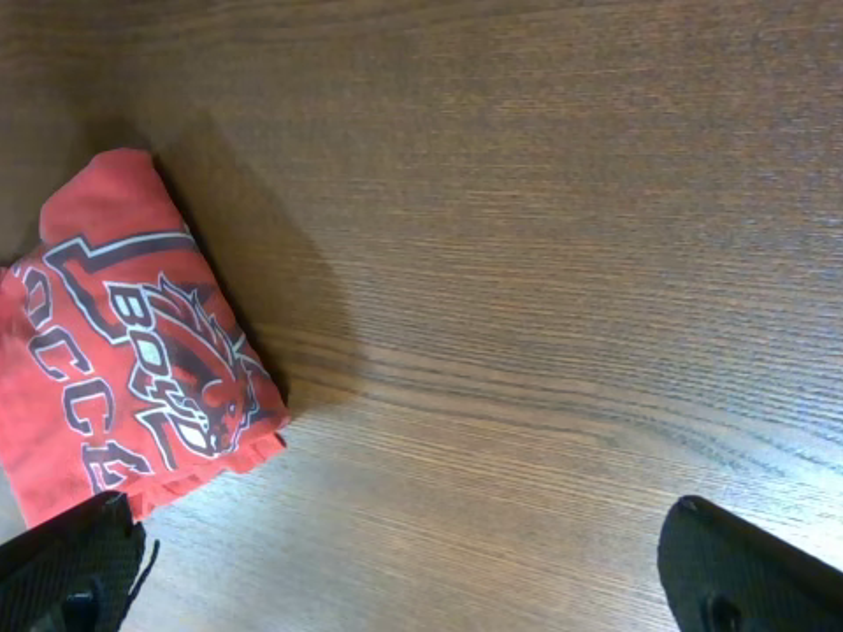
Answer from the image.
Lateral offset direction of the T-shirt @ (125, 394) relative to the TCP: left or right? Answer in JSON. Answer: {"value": "left"}
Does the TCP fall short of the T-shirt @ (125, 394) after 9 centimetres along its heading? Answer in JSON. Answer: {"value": true}
